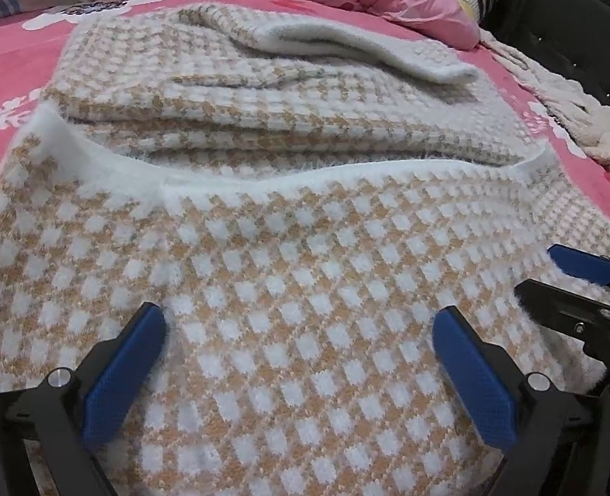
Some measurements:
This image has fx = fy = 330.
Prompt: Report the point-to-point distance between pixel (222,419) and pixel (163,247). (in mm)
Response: My estimate is 64 mm.

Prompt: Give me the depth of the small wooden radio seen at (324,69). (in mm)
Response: I don't see a small wooden radio.

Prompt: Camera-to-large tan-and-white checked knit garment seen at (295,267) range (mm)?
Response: I'd estimate 122 mm.

